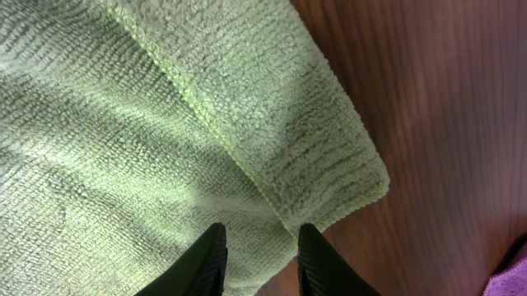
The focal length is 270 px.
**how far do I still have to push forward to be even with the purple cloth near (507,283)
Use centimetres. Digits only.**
9.3

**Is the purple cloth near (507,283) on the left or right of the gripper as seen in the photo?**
right

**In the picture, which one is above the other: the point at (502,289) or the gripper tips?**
the gripper tips

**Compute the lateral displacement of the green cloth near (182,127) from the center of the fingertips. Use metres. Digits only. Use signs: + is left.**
0.028

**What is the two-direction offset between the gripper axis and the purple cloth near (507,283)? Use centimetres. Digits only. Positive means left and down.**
(-21.6, 13.5)

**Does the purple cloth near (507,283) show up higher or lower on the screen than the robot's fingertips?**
lower

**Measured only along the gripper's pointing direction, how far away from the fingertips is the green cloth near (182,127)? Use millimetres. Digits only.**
19

